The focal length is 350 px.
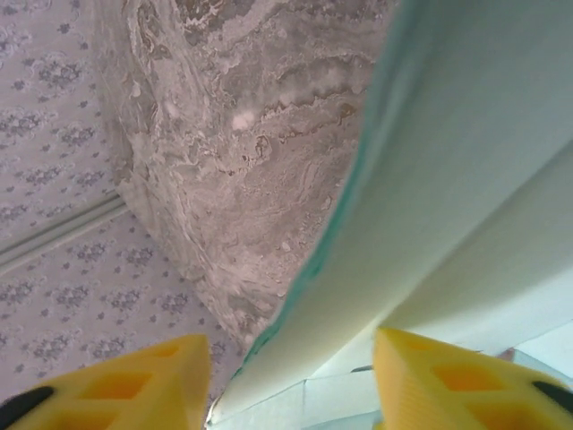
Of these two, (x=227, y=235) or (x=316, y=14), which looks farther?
(x=227, y=235)

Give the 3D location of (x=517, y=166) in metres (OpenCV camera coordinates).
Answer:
(0.069, -0.015, 0.104)

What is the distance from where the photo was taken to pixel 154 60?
313 mm

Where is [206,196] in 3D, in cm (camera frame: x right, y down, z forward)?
(-8.8, -2.0, 38.0)

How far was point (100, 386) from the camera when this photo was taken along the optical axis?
0.069 meters

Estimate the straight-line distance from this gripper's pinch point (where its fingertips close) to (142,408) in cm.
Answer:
4.4

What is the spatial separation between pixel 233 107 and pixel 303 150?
0.236 feet

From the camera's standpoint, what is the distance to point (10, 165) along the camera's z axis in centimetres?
48.4

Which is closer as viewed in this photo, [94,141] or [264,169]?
[264,169]

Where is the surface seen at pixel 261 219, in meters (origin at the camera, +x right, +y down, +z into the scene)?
(-0.023, 0.003, 0.317)

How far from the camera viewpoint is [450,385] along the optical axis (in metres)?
0.072

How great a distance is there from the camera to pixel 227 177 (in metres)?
0.324

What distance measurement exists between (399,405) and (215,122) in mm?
261

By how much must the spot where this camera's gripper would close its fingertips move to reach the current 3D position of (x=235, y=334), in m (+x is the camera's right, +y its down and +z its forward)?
(-0.086, 0.160, 0.480)

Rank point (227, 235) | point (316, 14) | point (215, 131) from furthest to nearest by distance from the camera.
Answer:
point (227, 235)
point (215, 131)
point (316, 14)

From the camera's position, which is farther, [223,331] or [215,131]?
[223,331]

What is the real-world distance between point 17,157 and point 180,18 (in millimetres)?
379

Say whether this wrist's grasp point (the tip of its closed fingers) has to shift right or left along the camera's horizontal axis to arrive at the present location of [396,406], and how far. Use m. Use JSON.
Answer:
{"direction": "right", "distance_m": 0.023}

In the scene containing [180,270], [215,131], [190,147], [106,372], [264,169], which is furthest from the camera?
[180,270]

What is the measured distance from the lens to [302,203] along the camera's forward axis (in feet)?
0.860

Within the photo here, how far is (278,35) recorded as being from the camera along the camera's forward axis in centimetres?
19.7

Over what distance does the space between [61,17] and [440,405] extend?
0.492 metres

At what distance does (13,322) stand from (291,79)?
631mm

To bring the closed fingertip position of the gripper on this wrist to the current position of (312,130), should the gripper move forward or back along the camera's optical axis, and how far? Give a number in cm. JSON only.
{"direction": "forward", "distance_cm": 12.3}

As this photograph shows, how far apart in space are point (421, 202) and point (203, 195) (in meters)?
0.310

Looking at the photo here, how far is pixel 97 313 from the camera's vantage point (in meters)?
0.606

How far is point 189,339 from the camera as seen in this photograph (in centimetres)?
8.5
